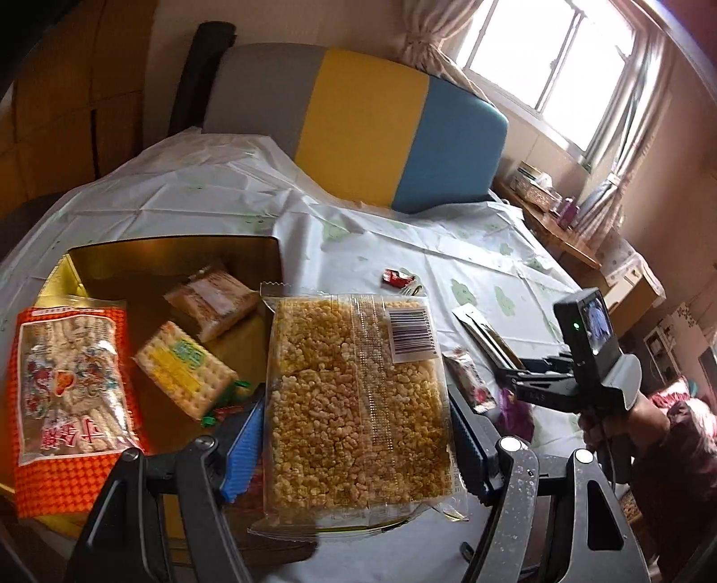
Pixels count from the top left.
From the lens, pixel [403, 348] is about 4.3 inches away.
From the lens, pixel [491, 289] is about 17.2 inches away.
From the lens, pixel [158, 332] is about 7.5 inches away.
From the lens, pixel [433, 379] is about 4.1 inches away.
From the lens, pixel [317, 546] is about 5.5 inches away.
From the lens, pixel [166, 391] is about 6.4 inches away.
